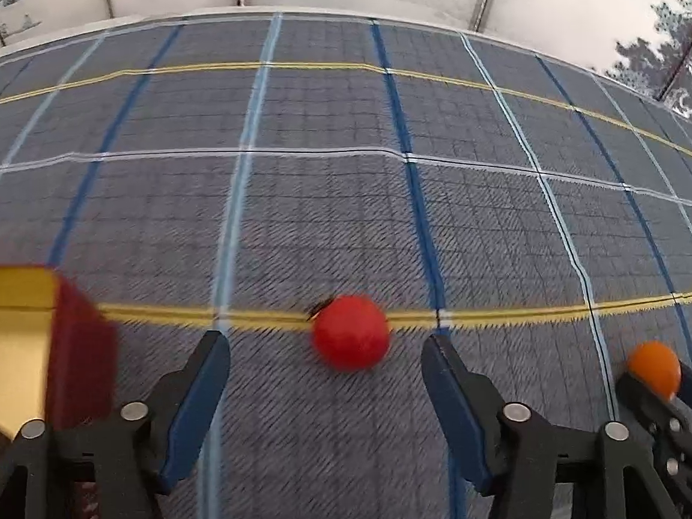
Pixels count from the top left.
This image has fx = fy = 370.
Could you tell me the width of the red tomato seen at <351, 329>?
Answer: 0.031 m.
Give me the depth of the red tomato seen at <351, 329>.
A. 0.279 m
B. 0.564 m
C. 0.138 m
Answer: C
